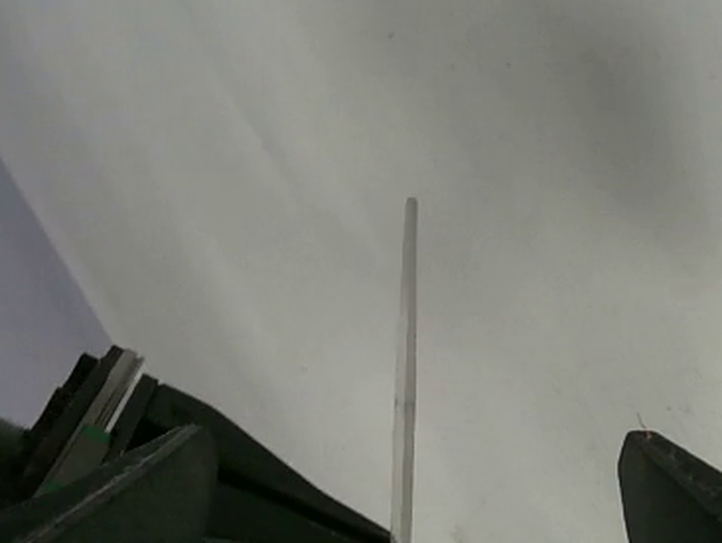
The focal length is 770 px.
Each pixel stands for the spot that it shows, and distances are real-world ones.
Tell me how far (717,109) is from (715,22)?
0.092 feet

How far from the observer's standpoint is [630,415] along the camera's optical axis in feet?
1.053

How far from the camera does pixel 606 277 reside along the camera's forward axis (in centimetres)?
31.1

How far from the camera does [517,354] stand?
356mm

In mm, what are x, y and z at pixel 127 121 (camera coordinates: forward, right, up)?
(533, -151, 96)

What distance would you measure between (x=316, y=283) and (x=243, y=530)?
26.1 centimetres

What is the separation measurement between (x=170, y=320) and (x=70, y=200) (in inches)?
5.24

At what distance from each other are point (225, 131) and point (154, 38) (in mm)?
74

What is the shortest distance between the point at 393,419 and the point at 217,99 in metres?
0.206

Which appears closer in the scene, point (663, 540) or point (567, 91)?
point (663, 540)

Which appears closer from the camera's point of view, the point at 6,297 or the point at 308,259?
the point at 308,259

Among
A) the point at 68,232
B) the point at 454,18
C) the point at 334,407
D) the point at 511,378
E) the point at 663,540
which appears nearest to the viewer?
the point at 663,540

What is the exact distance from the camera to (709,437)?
0.972 feet

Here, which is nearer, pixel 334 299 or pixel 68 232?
pixel 334 299

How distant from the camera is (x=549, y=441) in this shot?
0.358m

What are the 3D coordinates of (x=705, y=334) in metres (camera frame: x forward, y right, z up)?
(0.286, 0.133, -0.024)

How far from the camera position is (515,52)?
12.27 inches

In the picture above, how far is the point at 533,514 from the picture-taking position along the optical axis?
1.246ft

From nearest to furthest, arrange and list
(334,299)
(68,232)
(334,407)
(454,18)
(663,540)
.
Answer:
(663,540), (454,18), (334,299), (334,407), (68,232)

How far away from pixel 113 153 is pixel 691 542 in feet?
1.701

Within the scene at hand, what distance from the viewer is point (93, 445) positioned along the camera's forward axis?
0.183 meters

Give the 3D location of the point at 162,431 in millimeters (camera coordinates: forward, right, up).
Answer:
(199, -50, -41)

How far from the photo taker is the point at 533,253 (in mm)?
334
